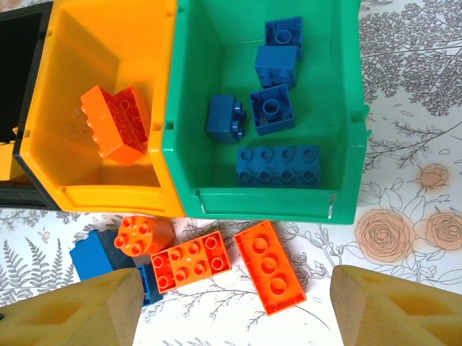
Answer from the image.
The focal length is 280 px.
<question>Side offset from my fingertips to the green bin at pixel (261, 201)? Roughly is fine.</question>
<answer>0.02 metres right</answer>
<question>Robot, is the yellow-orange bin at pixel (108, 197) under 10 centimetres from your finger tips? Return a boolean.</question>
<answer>false</answer>
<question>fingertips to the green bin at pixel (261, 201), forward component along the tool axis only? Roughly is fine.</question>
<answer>0.10 metres</answer>
